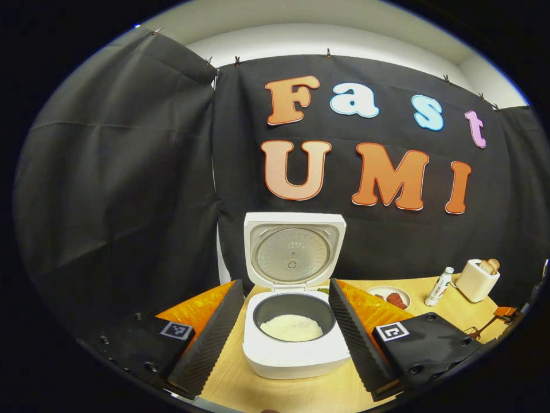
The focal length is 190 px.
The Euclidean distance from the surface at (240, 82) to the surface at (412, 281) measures 154.6cm.
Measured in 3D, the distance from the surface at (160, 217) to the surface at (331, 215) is 62.1cm.
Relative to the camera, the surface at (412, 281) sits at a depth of 63.7cm.
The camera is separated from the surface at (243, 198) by 98.9cm.
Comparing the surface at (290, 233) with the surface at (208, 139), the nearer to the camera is the surface at (290, 233).
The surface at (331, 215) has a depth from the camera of 41.0cm.
